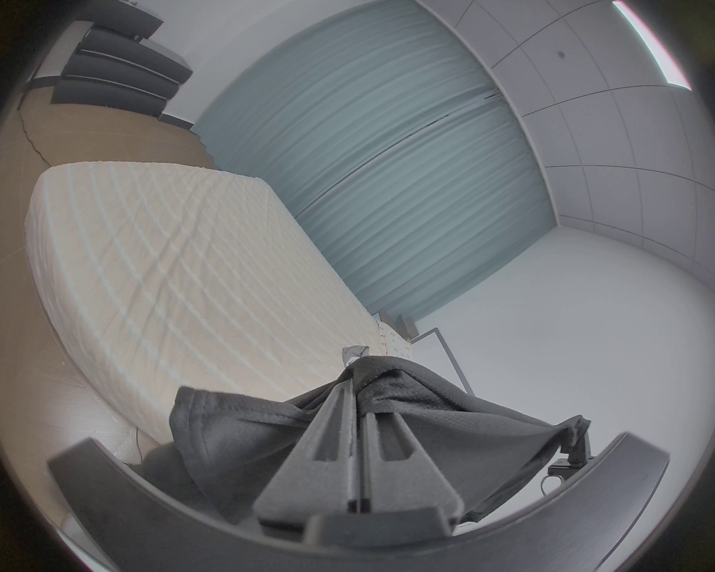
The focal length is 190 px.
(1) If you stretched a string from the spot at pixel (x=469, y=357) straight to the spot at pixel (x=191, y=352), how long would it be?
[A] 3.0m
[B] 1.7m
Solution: [B]
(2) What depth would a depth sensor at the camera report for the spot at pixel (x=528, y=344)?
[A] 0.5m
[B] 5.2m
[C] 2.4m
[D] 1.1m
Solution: [D]
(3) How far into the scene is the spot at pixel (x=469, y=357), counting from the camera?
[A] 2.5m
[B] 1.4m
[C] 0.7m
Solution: [B]
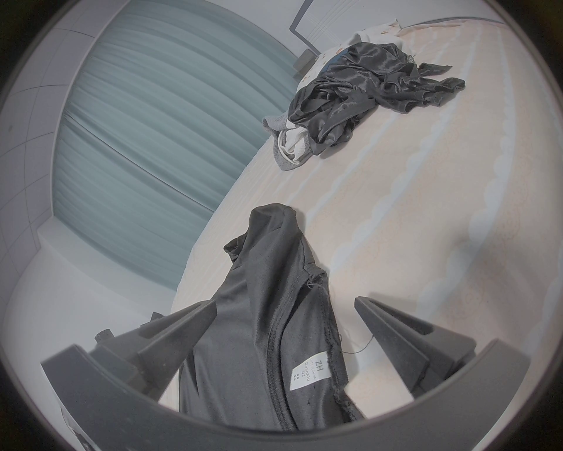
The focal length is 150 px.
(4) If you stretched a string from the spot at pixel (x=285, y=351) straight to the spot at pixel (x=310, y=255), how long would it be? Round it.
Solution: 0.1m
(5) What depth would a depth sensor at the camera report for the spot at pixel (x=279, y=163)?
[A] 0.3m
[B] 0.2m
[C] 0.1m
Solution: [A]
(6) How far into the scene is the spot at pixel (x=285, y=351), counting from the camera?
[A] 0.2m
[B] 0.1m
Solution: [B]
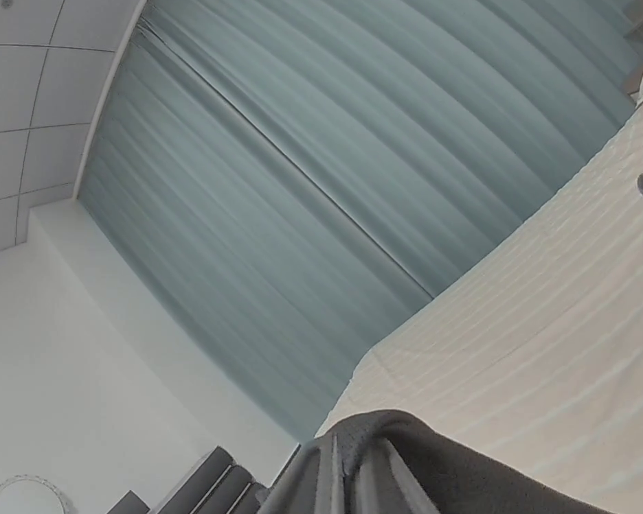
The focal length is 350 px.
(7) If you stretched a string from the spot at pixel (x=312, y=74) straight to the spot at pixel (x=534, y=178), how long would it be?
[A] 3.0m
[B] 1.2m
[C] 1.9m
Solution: [B]
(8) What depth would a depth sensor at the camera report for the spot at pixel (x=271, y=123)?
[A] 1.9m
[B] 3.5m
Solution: [A]
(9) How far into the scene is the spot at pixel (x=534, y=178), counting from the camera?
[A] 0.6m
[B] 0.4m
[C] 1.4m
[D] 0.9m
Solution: [C]
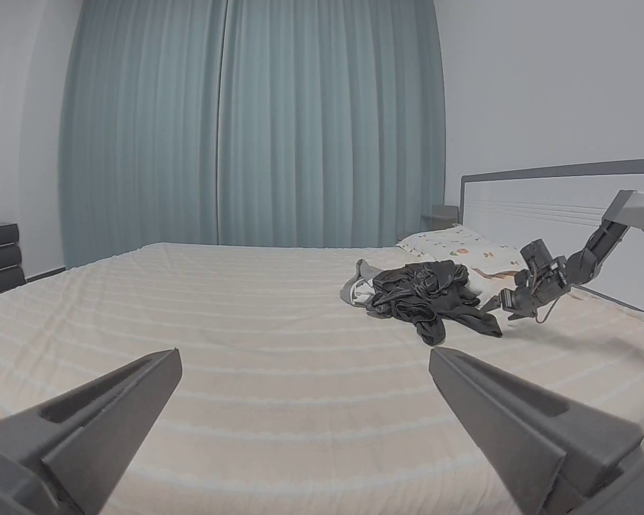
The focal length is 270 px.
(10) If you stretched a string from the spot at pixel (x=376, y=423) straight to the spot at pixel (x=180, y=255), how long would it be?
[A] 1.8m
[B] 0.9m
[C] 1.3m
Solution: [C]
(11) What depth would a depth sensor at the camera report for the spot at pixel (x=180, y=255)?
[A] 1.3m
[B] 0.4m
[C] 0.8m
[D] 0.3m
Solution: [A]
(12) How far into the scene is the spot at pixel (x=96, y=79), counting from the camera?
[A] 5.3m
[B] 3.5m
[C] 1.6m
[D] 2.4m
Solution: [C]
